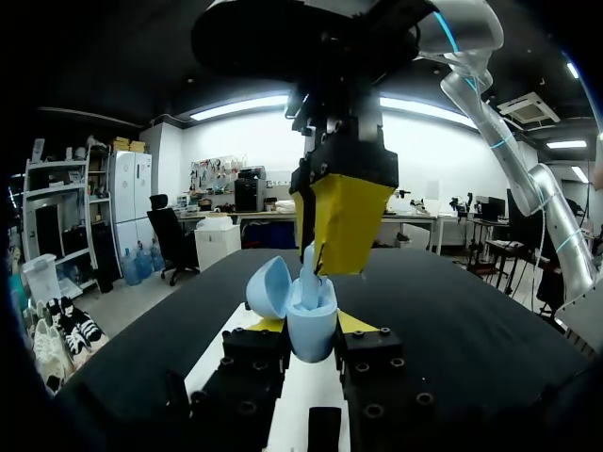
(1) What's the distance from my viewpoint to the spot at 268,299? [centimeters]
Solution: 8 cm
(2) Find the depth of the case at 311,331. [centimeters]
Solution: 8 cm
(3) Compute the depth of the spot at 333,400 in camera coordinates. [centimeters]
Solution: 13 cm
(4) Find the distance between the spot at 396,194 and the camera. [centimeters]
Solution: 257 cm
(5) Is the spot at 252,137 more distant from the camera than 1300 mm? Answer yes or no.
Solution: yes
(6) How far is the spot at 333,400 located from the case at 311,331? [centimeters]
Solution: 11 cm
